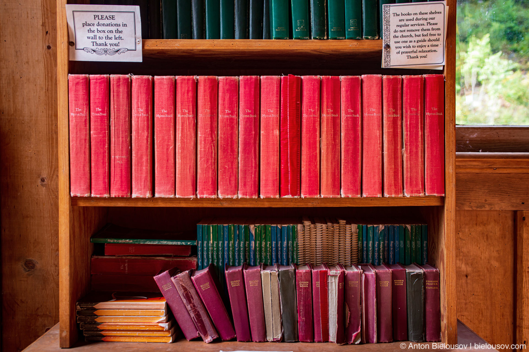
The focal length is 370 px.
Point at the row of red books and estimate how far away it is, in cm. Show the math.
Pixel: (256, 135)
Edge pixels: (71, 137), (444, 135)
Apparent span = sqrt((444 - 71)^2 + (137 - 135)^2) = 373 px
True span ≈ 65.3 cm
Distance from the camera = focal length * true span / apparent span = 370 * 65.3 / 373 = 64.8 cm
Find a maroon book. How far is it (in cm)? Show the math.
Pixel: (352, 304)
Edge pixels: (352, 265), (352, 343)
Apparent span = 343 - 265 = 78 px
True span ≈ 14.0 cm
Distance from the camera = focal length * true span / apparent span = 370 * 14.0 / 78 = 66.4 cm
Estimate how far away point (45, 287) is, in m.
0.878
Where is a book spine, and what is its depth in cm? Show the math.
Pixel: (119, 135)
Edge pixels: (119, 75), (121, 196)
Apparent span = sqrt((121 - 119)^2 + (196 - 75)^2) = 121 px
True span ≈ 21.0 cm
Distance from the camera = focal length * true span / apparent span = 370 * 21.0 / 121 = 64.2 cm
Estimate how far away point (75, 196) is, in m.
0.666
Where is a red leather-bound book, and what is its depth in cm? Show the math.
Pixel: (79, 134)
Edge pixels: (78, 74), (80, 196)
Apparent span = sqrt((80 - 78)^2 + (196 - 74)^2) = 122 px
True span ≈ 21.1 cm
Distance from the camera = focal length * true span / apparent span = 370 * 21.1 / 122 = 64.0 cm
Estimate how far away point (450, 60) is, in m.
0.655
